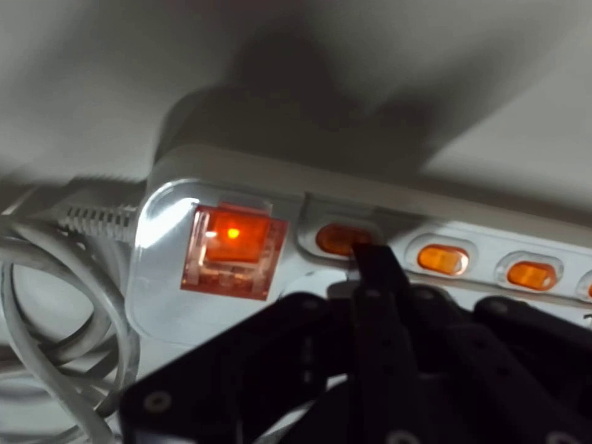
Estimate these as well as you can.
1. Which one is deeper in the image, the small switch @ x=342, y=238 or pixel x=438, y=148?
pixel x=438, y=148
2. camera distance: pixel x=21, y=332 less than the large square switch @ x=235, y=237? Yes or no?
no
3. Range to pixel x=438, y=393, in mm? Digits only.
91
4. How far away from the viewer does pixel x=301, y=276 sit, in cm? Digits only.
16.9
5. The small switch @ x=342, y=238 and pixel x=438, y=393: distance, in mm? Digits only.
80
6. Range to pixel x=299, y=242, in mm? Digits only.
163
